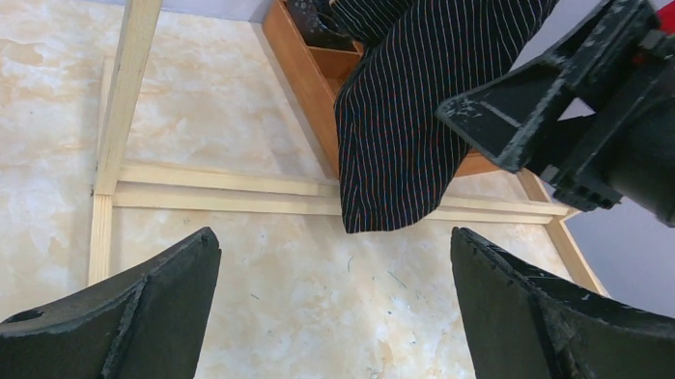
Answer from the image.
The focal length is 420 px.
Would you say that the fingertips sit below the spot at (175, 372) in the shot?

No.

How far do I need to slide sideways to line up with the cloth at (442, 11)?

Looks like 7 cm right.

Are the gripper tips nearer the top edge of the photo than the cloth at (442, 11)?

No.

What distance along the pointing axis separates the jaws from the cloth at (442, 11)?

18 cm ahead.

